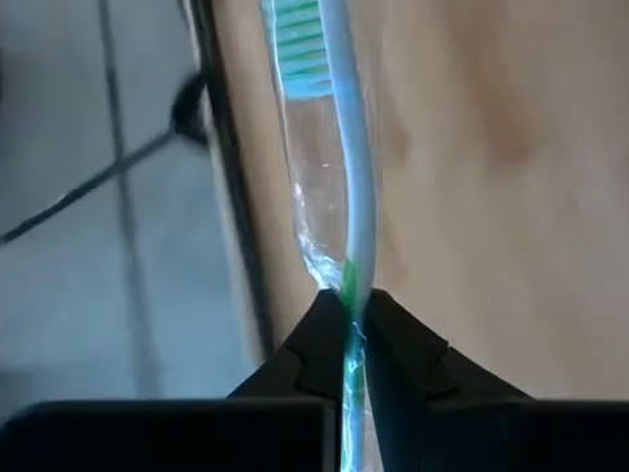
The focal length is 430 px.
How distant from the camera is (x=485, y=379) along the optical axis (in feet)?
0.20

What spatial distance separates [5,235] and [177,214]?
1579 mm

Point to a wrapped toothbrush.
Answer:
(333, 156)

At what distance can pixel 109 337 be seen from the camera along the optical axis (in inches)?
82.21

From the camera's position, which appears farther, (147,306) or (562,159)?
(147,306)

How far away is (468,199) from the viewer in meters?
0.34

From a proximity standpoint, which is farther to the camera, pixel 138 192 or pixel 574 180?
pixel 138 192

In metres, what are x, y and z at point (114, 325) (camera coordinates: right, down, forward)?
(-0.974, 0.438, 2.076)

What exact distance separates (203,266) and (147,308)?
0.41 m

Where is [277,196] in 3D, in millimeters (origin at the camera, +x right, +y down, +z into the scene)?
(-38, -41, 441)

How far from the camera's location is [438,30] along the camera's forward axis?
0.36 m

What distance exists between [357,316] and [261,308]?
0.36 m

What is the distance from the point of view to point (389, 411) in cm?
7.8

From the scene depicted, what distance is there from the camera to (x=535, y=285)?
0.31 meters

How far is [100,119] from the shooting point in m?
2.26

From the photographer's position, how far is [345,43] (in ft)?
0.33

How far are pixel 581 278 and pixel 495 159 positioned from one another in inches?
4.18

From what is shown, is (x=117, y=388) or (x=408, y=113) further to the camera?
(x=117, y=388)
